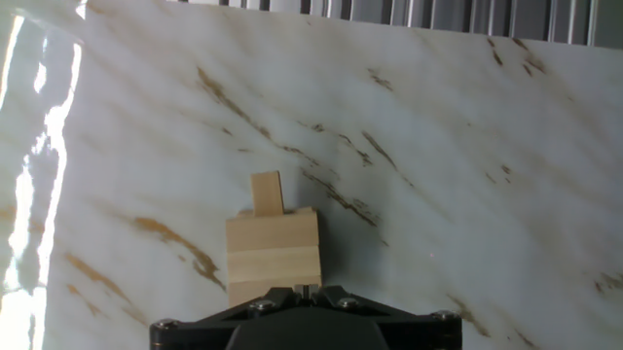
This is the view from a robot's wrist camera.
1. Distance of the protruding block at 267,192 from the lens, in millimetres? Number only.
368
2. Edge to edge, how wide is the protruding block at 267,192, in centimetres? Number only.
2.4
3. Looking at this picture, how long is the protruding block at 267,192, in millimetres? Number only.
37
